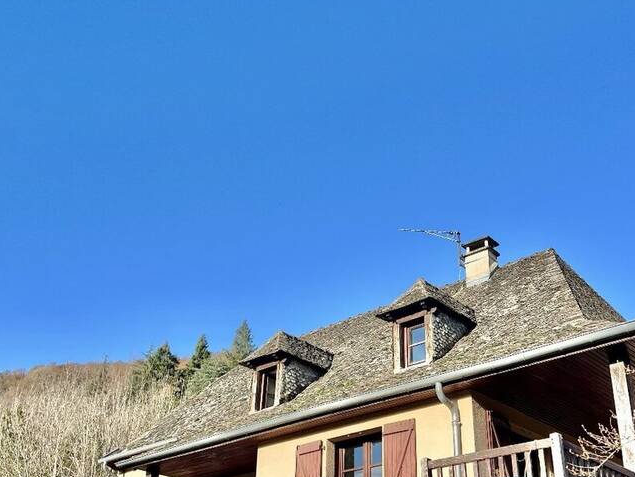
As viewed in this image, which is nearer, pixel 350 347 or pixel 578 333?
pixel 578 333

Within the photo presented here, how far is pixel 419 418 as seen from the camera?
36.2 feet

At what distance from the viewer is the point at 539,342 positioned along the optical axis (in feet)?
31.9

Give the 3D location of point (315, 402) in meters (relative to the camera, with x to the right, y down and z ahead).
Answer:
(-0.03, 2.65, 12.04)

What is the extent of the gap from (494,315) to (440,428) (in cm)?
251

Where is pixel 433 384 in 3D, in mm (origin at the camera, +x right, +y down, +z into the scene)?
(1586, 1997, 10139)

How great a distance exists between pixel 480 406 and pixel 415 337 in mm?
2034

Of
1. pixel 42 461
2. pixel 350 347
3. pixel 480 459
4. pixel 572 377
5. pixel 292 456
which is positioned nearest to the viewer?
pixel 480 459

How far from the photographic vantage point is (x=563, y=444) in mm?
7530

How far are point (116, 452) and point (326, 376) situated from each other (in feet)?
17.9

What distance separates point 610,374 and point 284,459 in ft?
18.4

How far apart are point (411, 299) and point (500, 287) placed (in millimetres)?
2360

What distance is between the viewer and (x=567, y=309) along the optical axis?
34.8 ft

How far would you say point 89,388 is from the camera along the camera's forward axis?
134 ft

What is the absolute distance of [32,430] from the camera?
79.5ft

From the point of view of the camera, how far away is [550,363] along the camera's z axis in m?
9.67

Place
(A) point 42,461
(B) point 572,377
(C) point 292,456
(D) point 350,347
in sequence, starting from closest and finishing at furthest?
(B) point 572,377 → (C) point 292,456 → (D) point 350,347 → (A) point 42,461

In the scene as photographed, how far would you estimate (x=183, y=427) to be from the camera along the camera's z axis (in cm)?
1572

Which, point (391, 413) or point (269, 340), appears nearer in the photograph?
point (391, 413)

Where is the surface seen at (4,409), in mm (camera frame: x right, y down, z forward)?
(-12760, 7021, 31086)

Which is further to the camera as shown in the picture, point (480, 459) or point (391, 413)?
point (391, 413)

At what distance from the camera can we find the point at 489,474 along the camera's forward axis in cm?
825

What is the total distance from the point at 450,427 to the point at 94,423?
17.0 meters
